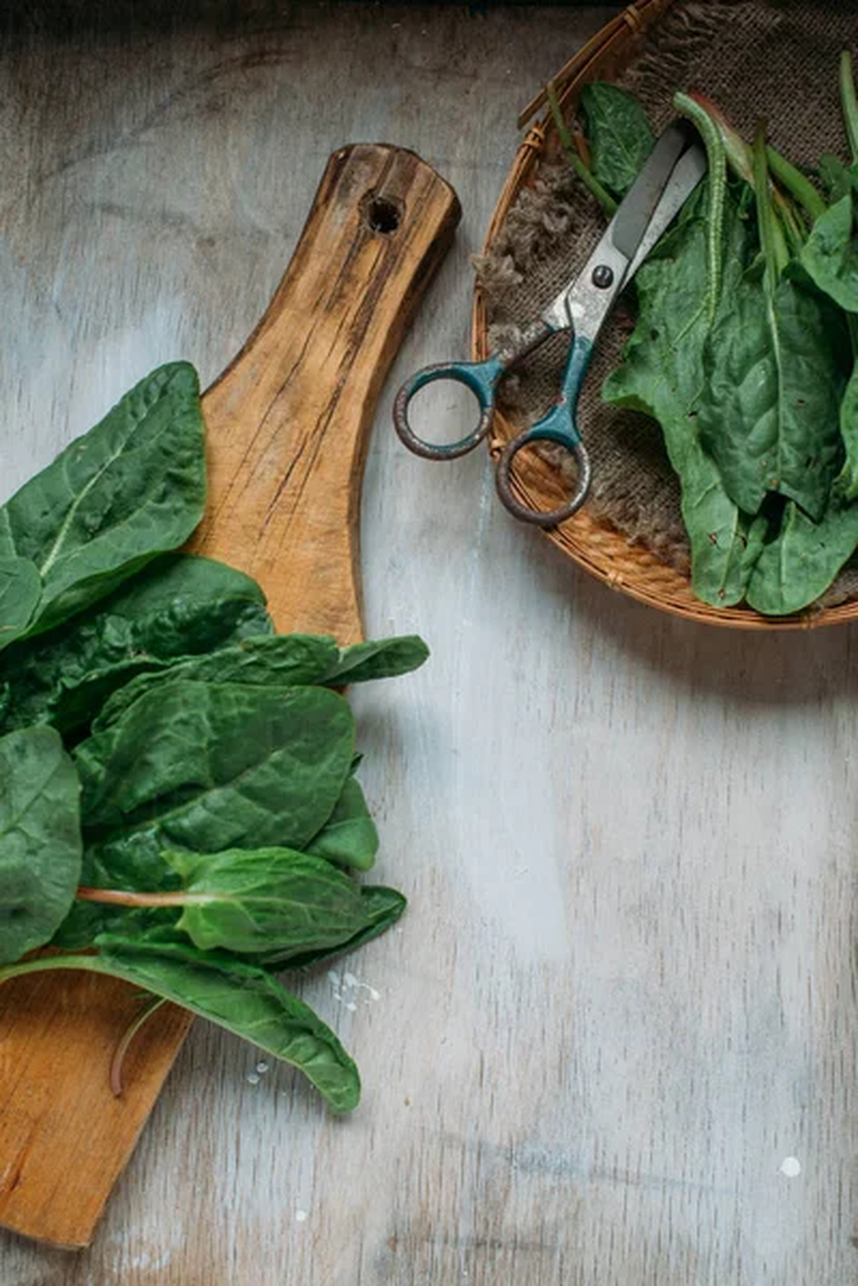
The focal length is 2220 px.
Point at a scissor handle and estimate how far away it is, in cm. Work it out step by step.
Pixel: (554, 436)
Edges: (530, 521), (586, 337)
Size in pixels = sqrt((586 - 530)^2 + (521 - 337)^2) = 192 px
Physical size: about 8.2 cm
Distance = focal length * physical size / size in pixels = 2220 * 8.2 / 192 = 94.8 cm
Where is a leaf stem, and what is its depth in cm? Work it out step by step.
Pixel: (715, 191)
Edges: (702, 103), (711, 324)
Size in pixels = sqrt((711 - 702)^2 + (324 - 103)^2) = 221 px
Physical size: about 9.2 cm
Distance = focal length * physical size / size in pixels = 2220 * 9.2 / 221 = 92.4 cm
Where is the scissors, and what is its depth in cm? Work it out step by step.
Pixel: (573, 318)
Edges: (449, 459), (689, 129)
Size in pixels = sqrt((689 - 449)^2 + (459 - 129)^2) = 408 px
Physical size: about 17.4 cm
Distance = focal length * physical size / size in pixels = 2220 * 17.4 / 408 = 94.7 cm
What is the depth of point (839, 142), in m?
0.976
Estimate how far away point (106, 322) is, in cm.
103.1
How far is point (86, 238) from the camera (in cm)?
103.7
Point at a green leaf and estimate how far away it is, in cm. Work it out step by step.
Pixel: (681, 391)
Edges: (672, 232), (706, 601)
Size in pixels = sqrt((706 - 672)^2 + (601 - 232)^2) = 371 px
Physical size: about 15.6 cm
Distance = focal length * physical size / size in pixels = 2220 * 15.6 / 371 = 93.3 cm
